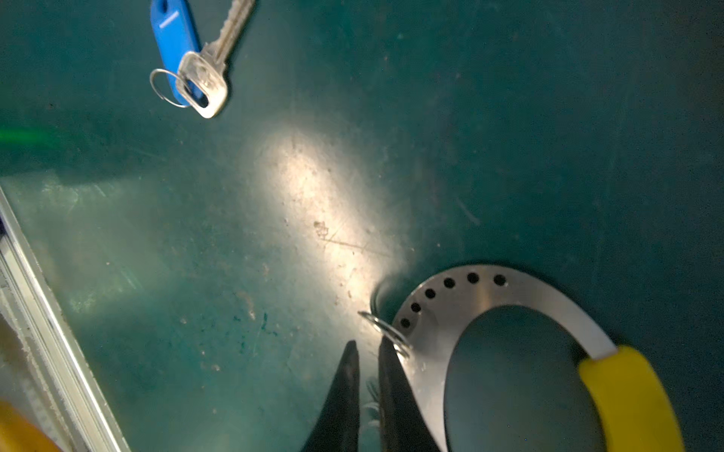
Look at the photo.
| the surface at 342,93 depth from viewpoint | 9.5 centimetres |
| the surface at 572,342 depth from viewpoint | 8.1 centimetres |
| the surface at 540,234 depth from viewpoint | 8.0 centimetres |
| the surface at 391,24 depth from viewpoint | 8.5 centimetres |
